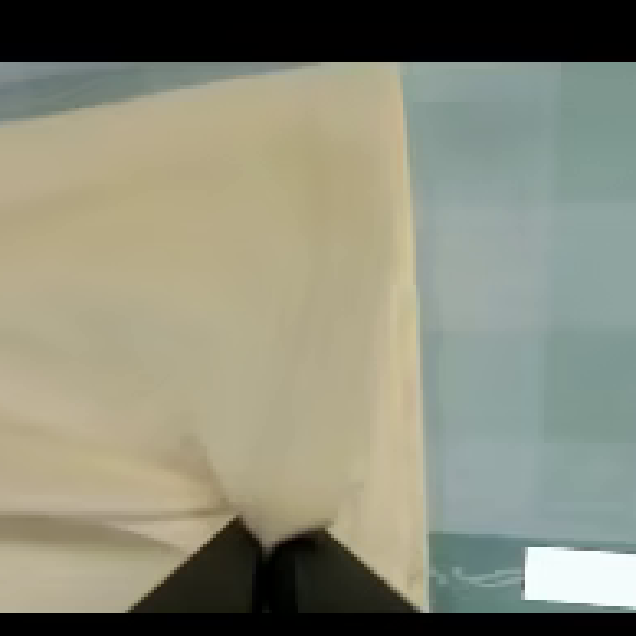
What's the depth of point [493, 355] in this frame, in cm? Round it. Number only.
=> 25
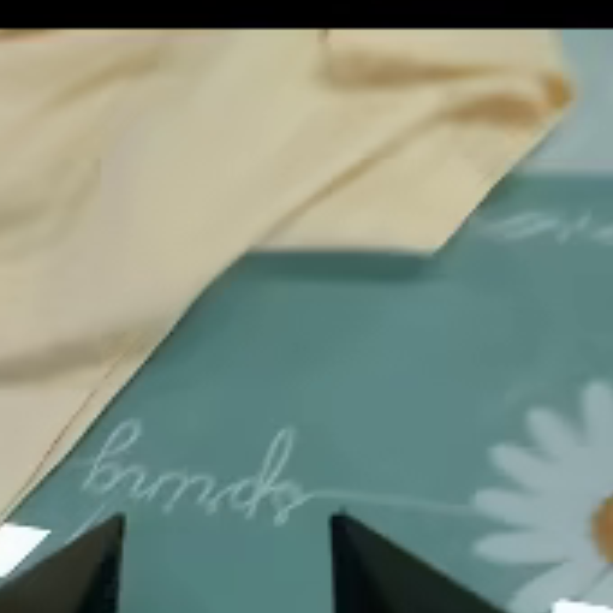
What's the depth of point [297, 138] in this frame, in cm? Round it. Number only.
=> 30
